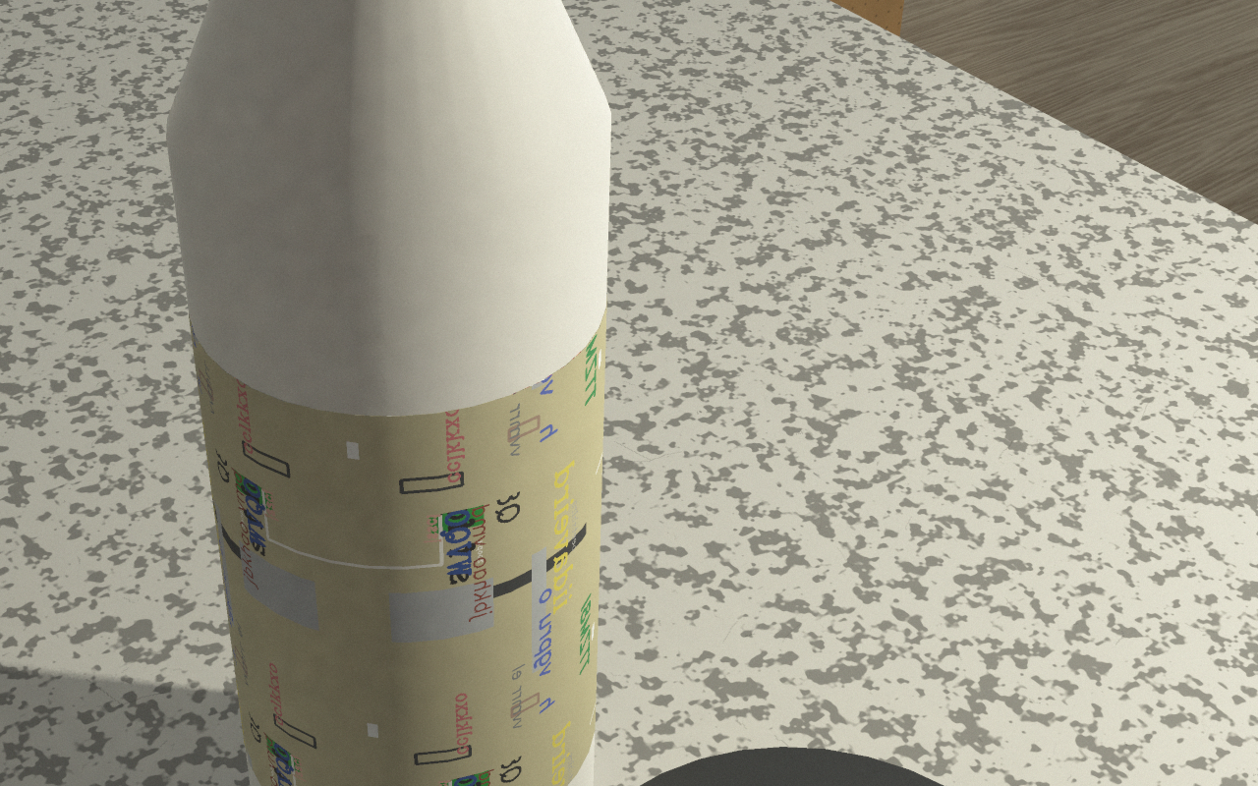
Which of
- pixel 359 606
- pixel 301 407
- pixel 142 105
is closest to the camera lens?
pixel 301 407

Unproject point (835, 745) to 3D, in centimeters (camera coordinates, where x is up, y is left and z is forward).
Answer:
(-8.6, -5.0, 46.5)

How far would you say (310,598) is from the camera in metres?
0.35

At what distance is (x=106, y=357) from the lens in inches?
23.08

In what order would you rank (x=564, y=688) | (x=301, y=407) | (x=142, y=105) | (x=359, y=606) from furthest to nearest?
(x=142, y=105) → (x=564, y=688) → (x=359, y=606) → (x=301, y=407)

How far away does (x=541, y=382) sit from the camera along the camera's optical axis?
0.33 m

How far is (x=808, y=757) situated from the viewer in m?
0.40

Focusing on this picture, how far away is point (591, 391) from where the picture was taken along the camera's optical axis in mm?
347

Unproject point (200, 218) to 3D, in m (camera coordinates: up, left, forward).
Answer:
(0.029, 0.070, 0.312)

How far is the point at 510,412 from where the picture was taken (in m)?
0.33

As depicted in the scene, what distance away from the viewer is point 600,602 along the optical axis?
0.50 metres

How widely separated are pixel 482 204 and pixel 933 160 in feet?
1.39

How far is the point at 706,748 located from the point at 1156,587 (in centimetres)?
13.8

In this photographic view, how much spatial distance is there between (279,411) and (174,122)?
0.168 feet

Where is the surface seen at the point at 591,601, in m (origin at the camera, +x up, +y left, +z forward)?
(-0.042, 0.008, 0.381)

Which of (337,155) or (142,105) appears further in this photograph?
(142,105)

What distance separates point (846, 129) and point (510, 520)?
40.9cm

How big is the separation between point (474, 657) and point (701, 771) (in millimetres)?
64

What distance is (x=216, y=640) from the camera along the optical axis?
488 mm

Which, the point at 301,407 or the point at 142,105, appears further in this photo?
the point at 142,105

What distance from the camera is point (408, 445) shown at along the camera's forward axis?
32.3 centimetres

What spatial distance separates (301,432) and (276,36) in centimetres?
6.9

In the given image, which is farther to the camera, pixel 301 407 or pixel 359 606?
pixel 359 606
